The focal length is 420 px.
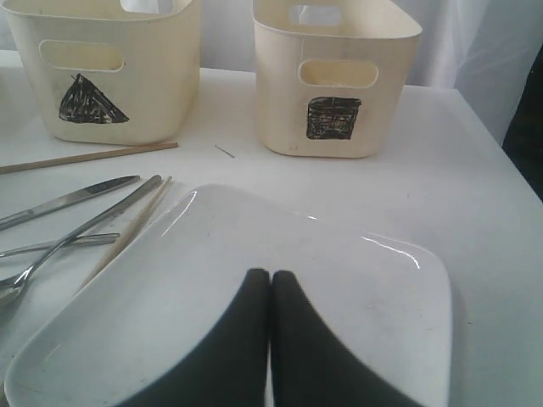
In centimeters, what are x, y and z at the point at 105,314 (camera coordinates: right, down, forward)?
(-12.0, 9.4, 30.8)

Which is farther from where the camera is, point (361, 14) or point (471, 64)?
point (471, 64)

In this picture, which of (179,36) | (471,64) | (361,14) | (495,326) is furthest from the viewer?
(471,64)

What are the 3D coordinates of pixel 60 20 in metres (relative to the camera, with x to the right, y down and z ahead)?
(-0.204, -0.160, 0.411)

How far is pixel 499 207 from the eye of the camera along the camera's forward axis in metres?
0.443

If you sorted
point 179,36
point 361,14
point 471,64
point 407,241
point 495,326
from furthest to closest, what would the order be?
point 471,64 → point 361,14 → point 179,36 → point 407,241 → point 495,326

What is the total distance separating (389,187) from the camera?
0.466 m

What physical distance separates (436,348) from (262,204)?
196mm

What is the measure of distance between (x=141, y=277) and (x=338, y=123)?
0.270 m

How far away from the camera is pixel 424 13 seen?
0.716 m

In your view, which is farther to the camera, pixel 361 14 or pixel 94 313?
pixel 361 14

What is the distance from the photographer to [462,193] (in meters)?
0.460

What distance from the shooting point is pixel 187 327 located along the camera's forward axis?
0.306 metres

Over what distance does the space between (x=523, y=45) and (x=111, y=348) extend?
2.500 feet

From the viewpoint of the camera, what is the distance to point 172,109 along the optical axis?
19.99 inches

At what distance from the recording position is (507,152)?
2.671ft

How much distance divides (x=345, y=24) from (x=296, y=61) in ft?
0.830

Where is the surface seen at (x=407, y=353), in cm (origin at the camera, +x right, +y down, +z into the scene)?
(9.5, 11.6, 29.1)

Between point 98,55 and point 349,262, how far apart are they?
0.401 meters

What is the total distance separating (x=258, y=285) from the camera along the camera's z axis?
103 mm

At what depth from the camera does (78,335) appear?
0.960 feet

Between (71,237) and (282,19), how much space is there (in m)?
0.435

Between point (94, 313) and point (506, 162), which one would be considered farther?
point (506, 162)
